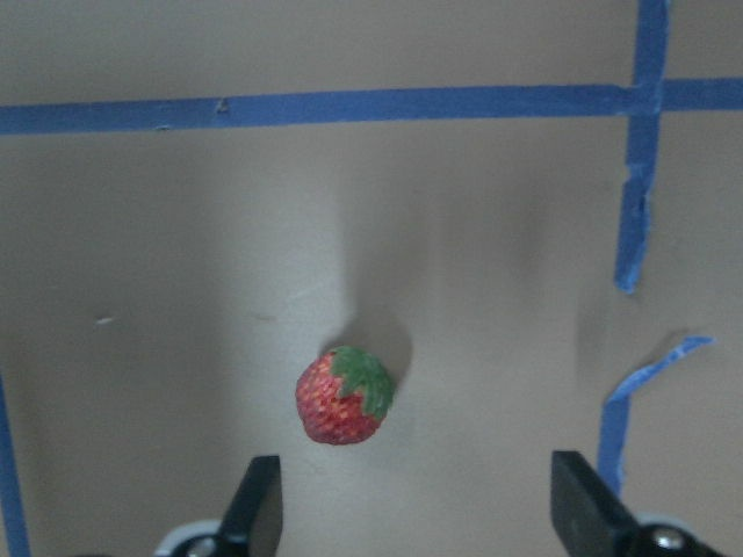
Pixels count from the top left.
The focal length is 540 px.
Edge to edge, how wide is the strawberry? Reply in plain English.
I'd put it at 3.2cm.
